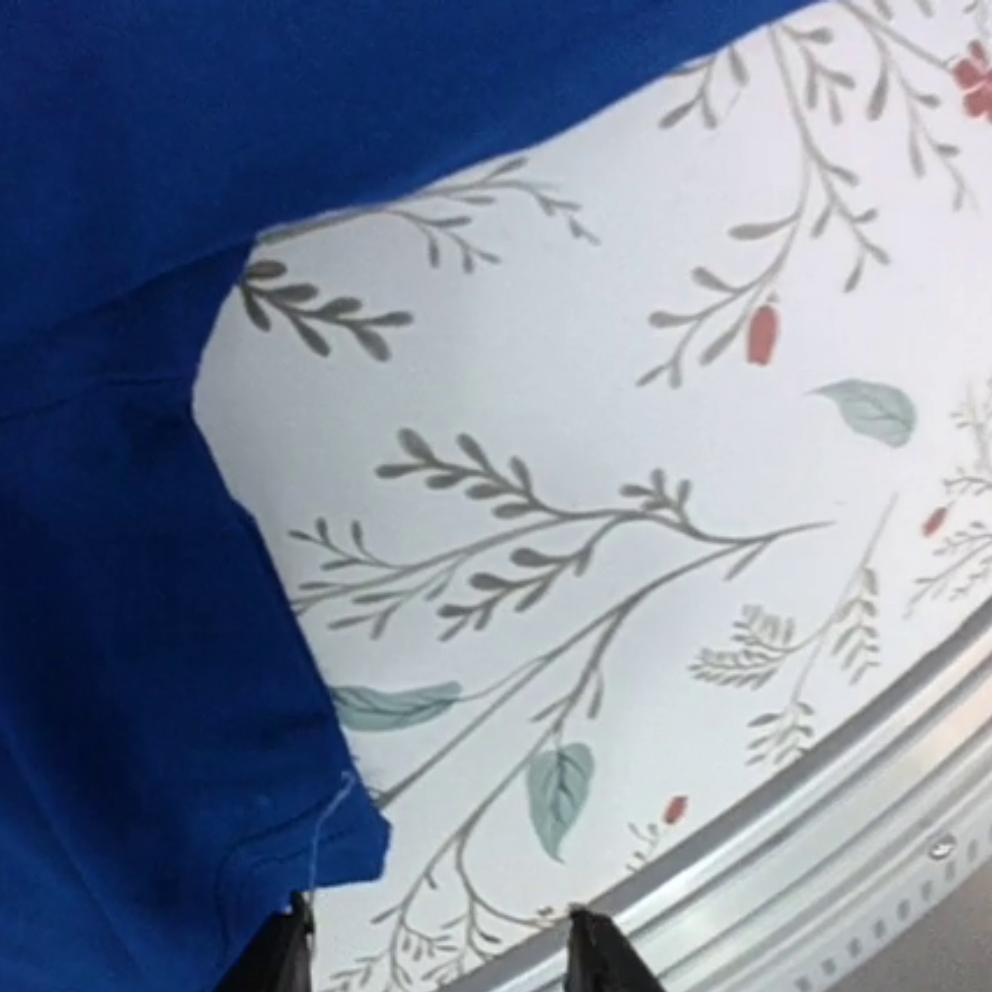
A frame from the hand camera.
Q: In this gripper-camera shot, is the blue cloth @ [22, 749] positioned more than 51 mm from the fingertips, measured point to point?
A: Yes.
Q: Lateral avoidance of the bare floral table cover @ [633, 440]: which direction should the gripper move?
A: left
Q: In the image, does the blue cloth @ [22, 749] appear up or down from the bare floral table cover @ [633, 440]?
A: down
